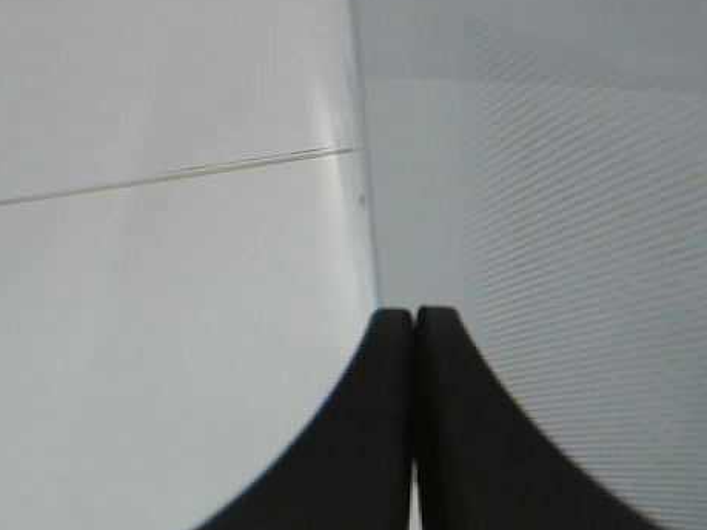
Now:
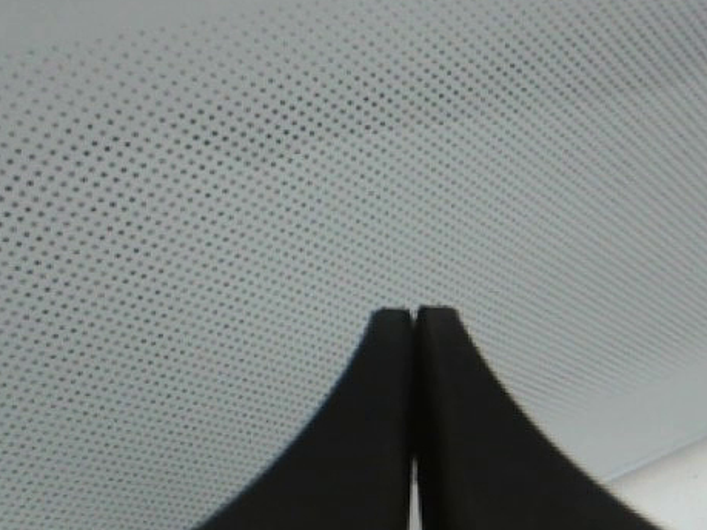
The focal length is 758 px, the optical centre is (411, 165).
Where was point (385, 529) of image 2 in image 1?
on the gripper
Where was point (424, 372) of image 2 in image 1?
on the gripper
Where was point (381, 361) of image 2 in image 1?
on the gripper
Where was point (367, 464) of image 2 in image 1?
on the gripper
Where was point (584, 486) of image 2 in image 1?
on the gripper
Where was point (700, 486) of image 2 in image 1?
out of view
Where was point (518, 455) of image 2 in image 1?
on the gripper
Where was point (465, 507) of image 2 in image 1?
on the gripper
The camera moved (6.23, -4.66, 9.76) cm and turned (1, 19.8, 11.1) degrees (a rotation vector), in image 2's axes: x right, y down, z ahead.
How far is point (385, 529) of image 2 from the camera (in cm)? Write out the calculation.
In image 1: it moves with the camera, so can't triangulate
Depth ≈ 6.4 cm
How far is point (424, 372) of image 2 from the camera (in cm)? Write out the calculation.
In image 1: it moves with the camera, so can't triangulate
Depth ≈ 9.8 cm
